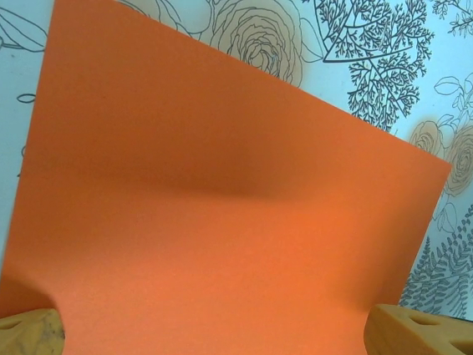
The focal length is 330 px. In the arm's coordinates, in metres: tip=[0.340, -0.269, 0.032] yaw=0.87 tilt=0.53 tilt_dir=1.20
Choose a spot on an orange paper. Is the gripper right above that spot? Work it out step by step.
Orange paper: pixel (214, 225)
Going straight down, the gripper lands at: (181, 288)
Gap right in the picture ≈ 0.013 m
Gap up in the picture ≈ 0.020 m
Picture right, in the arm's axes = (cos(yaw), sin(yaw)) = (cos(0.87), sin(0.87)) = (0.645, 0.764)
Picture up, in the arm's axes = (-sin(yaw), cos(yaw)) = (-0.764, 0.645)
Move = gap right × picture right + gap up × picture up = 0.013 × (0.645, 0.764) + 0.020 × (-0.764, 0.645) = (-0.007, 0.023) m
New position = tip + move = (0.340, -0.269) + (-0.007, 0.023) = (0.333, -0.246) m
Length of the move = √((-0.007)² + 0.023²) = 0.024 m
Lined up (within 0.02 m)? 0.024 ≥ 0.02, so no
